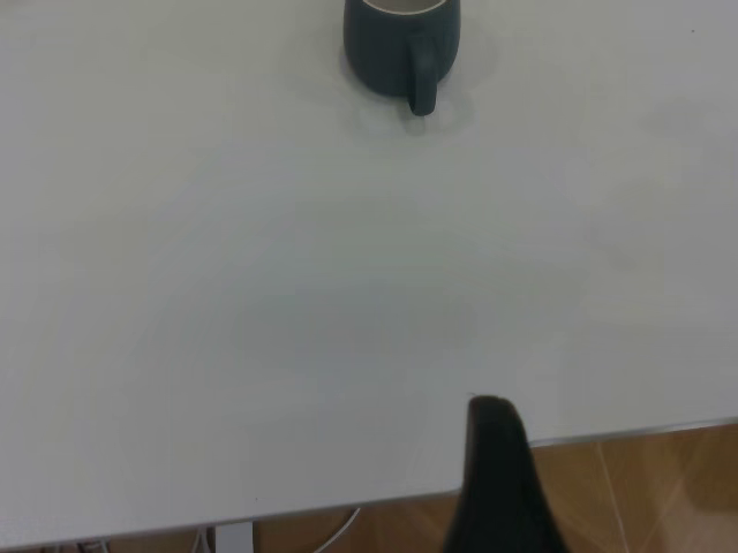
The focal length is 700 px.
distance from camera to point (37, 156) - 524 mm
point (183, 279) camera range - 479 mm
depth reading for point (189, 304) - 471 mm
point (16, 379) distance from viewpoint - 449 mm
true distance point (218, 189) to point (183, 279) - 74 mm
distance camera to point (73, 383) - 448 mm
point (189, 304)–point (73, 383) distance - 85 mm
